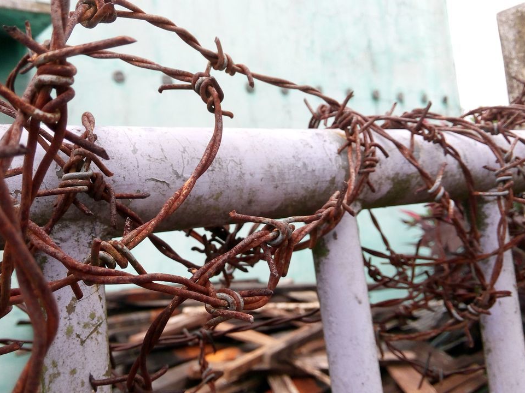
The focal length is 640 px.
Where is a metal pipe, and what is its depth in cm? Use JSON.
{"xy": [346, 310], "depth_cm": 56.2}
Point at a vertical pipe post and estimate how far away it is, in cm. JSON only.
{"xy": [502, 315], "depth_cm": 67.9}
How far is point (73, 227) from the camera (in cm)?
43.6
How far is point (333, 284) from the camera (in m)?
0.568
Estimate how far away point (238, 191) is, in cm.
48.8
